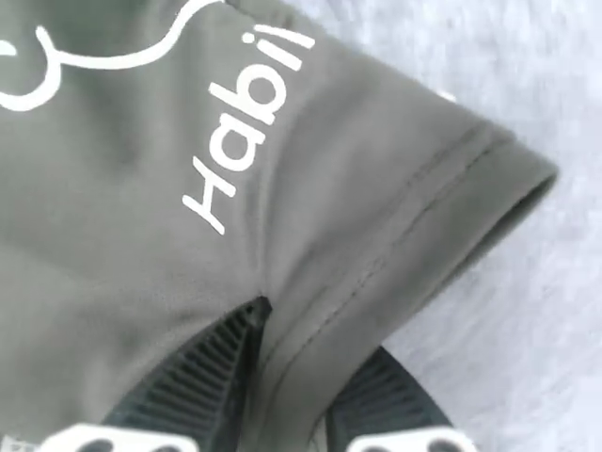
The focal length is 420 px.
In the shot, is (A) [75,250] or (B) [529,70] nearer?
(A) [75,250]

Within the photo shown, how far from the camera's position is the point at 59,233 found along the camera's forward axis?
0.454ft

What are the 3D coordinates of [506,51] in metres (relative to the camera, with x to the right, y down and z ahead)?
(0.072, -0.064, 0.156)

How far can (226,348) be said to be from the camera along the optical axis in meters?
0.099

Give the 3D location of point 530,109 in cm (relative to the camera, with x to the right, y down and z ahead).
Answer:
(8.6, -4.6, 16.6)

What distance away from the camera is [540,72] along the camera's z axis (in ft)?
0.531

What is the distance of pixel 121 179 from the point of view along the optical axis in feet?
0.450

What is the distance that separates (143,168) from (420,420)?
109mm

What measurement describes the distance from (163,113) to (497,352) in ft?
0.601

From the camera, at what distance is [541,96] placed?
0.165 metres

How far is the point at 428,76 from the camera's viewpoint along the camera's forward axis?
153 mm

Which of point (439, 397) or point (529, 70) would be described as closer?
point (529, 70)

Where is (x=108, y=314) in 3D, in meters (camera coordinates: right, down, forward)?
(-0.067, 0.029, 0.141)

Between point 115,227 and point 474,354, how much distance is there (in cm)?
16.8

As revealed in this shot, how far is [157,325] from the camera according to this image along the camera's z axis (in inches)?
5.56

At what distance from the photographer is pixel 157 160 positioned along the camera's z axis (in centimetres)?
13.6

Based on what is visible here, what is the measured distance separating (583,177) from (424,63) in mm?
90

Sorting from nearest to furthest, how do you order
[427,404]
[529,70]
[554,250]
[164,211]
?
[427,404] < [164,211] < [529,70] < [554,250]

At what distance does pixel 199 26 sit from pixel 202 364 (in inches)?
3.89

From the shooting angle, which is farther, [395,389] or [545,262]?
[545,262]

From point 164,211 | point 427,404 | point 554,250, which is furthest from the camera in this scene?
point 554,250

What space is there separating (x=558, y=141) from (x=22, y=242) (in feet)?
0.662

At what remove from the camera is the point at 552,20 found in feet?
0.511
